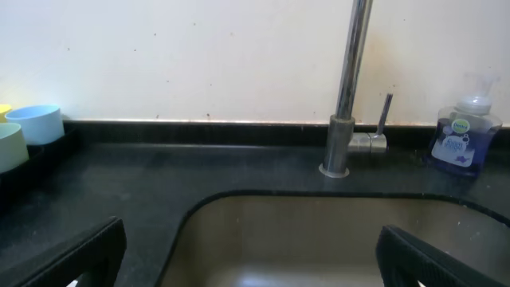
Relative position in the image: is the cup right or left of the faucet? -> Left.
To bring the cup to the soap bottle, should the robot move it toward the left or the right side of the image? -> Right.
